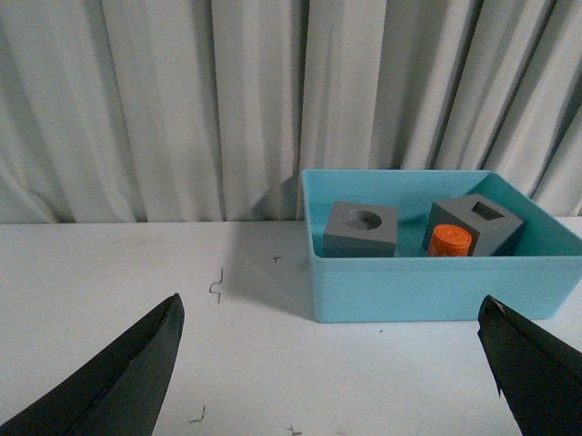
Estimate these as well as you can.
From the jaws, how far left or right is the box at pixel (436, 286), in centimeters? Answer in a sentence.
The left/right gap between the gripper fingers and the box at pixel (436, 286) measures 15.5 cm to the right.

Still short of the box at pixel (436, 286) after the jaws advance 20 cm straight ahead? Answer yes or no.
yes

